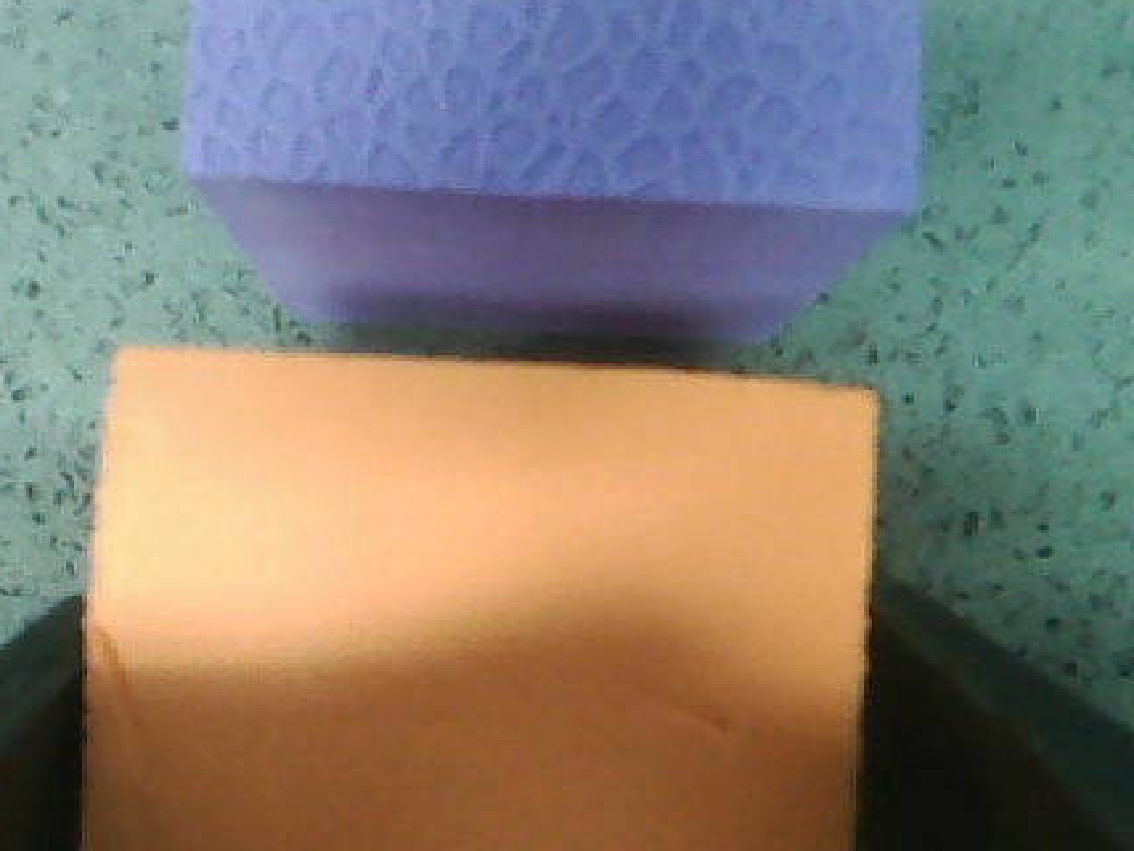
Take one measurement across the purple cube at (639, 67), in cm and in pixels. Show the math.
Actual size ≈ 6.0 cm
Edges: (189, 67), (920, 67)
Size in pixels = 920 - 189 = 731 px
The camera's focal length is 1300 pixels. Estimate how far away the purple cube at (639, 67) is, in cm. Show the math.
Distance from the camera = focal length × actual size / size in pixels = 1300 × 6.0 / 731 = 10.7 cm
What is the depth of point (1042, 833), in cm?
8.2
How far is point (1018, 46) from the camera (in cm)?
16.8
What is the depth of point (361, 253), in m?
0.128
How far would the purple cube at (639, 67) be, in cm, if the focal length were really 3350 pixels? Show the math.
Distance from the camera = focal length × actual size / size in pixels = 3350 × 6.0 / 731 = 27.5 cm
